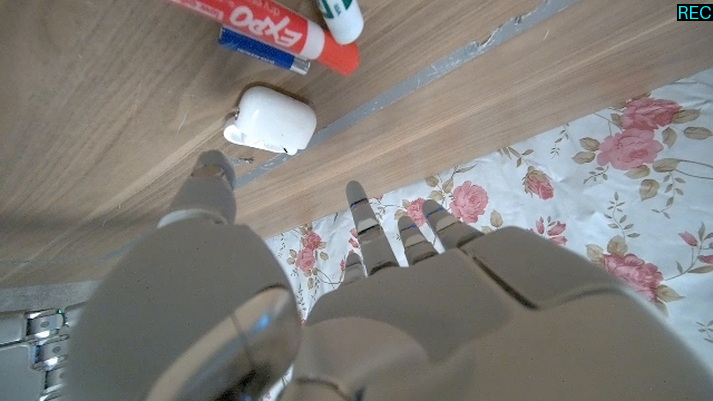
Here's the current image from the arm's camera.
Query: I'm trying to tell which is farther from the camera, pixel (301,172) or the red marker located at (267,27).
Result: Pixel (301,172)
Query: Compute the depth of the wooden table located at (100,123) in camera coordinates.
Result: 6.6 inches
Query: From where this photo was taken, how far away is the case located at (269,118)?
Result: 6.8 inches
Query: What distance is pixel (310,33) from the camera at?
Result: 5.1 inches
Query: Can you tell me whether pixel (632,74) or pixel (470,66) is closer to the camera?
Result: Pixel (470,66)
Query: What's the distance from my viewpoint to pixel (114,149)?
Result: 7.7 inches
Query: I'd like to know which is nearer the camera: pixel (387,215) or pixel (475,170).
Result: Pixel (475,170)
